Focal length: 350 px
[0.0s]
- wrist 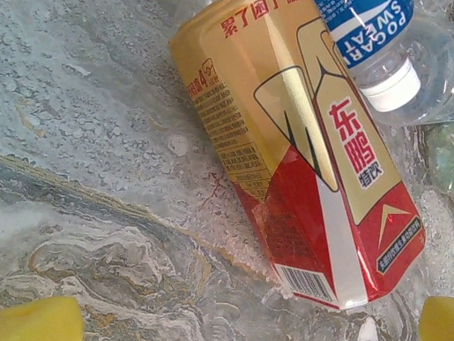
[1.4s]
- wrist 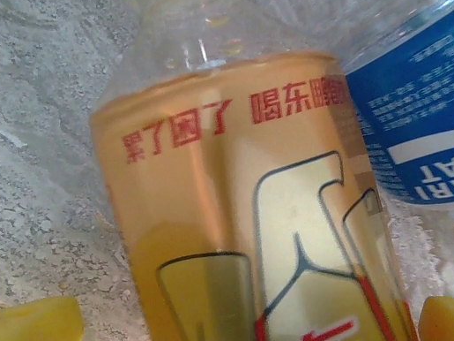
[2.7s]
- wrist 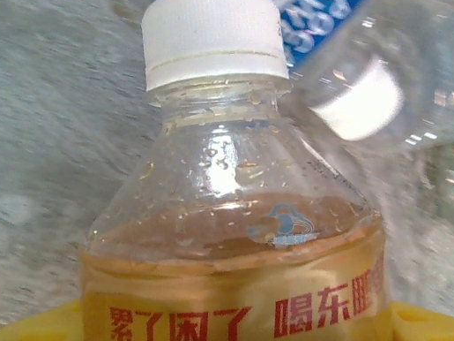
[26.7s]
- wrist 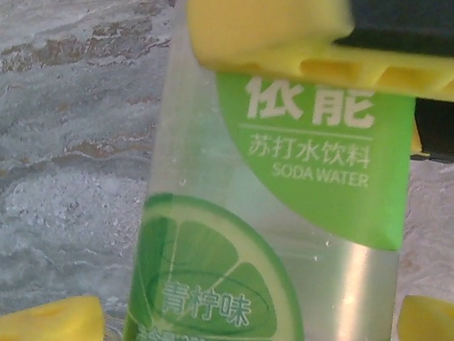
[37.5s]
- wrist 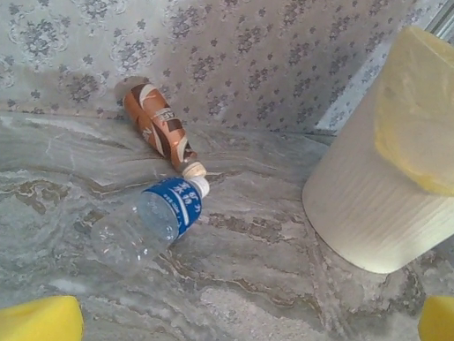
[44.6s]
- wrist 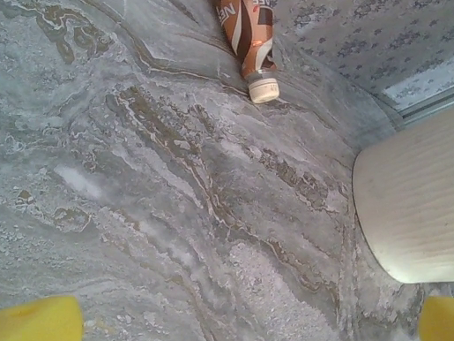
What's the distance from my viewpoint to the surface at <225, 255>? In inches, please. 11.6
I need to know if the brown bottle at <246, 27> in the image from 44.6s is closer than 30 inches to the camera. yes
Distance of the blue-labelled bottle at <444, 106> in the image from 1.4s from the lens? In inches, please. 3.2
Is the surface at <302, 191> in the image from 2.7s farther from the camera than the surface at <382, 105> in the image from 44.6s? no
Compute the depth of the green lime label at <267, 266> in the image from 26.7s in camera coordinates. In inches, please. 2.5
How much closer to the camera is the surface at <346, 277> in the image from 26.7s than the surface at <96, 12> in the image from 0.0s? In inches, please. 3.7
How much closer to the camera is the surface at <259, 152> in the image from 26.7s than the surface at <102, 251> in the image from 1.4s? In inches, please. 2.0
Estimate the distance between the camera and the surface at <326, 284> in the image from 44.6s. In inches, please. 14.8
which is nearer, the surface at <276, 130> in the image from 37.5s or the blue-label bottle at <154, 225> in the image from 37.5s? blue-label bottle at <154, 225> in the image from 37.5s
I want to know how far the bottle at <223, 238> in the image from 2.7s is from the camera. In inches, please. 2.3
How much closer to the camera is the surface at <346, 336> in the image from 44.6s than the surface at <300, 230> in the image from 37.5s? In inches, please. 6.7
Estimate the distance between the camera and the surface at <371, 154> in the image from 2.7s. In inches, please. 7.2
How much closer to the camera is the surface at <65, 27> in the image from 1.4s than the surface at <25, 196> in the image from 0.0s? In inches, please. 0.8
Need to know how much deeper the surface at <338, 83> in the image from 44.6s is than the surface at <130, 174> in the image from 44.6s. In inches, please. 12.1
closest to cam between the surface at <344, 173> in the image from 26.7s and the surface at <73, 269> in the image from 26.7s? surface at <344, 173> in the image from 26.7s
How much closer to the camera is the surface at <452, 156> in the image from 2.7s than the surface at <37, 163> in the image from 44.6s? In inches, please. 1.3
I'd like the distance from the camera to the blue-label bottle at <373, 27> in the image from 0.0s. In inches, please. 6.5
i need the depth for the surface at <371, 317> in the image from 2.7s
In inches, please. 2.3
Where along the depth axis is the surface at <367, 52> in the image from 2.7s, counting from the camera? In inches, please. 4.7
